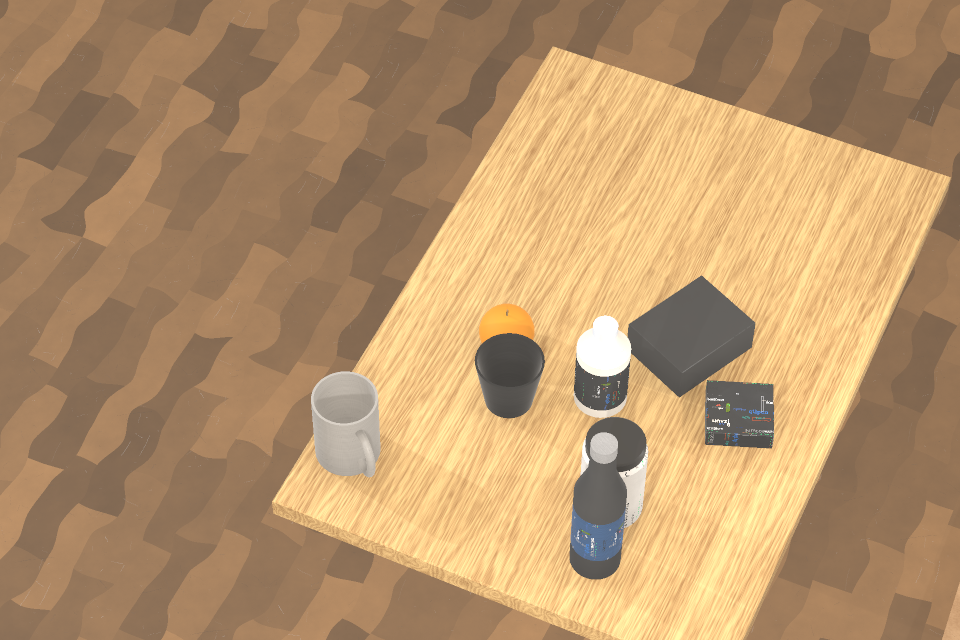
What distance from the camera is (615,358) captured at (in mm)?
2821

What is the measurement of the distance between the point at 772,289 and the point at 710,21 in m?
1.27

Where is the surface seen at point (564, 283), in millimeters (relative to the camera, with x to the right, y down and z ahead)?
(108, -47, 3029)

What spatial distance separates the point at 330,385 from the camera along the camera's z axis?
2.82 meters

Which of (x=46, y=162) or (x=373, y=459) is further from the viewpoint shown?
(x=46, y=162)

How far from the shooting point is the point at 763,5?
4.22 metres

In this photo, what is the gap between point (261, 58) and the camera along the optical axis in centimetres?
413.4

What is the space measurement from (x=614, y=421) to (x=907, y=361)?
112.9 centimetres

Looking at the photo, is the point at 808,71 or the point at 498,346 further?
the point at 808,71

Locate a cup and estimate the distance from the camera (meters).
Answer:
(509, 373), 2.922 meters

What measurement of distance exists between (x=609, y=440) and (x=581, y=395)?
0.29 m

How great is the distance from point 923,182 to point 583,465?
71.1 centimetres

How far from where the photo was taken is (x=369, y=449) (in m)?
2.77

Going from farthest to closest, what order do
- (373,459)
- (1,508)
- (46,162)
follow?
1. (46,162)
2. (1,508)
3. (373,459)

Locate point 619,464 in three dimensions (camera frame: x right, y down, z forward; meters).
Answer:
(0.158, 0.164, 2.693)

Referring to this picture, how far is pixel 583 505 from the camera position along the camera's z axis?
8.696ft

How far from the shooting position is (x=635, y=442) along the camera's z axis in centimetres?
271.2

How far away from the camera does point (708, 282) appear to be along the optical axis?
2.96 meters
